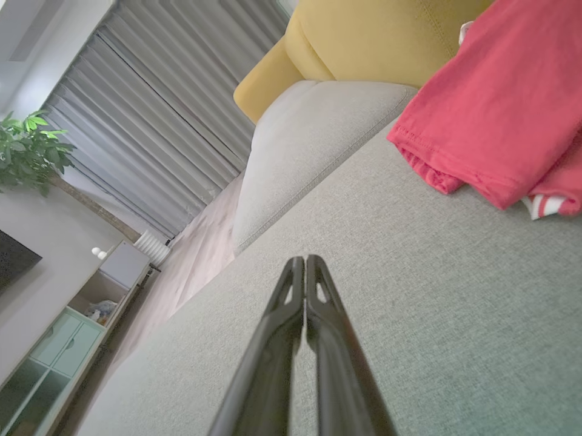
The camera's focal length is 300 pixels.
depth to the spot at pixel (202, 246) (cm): 255
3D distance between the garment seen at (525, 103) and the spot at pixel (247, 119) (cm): 366
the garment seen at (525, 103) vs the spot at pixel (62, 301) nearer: garment seen at (525, 103)
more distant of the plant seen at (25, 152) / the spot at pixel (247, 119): spot at pixel (247, 119)
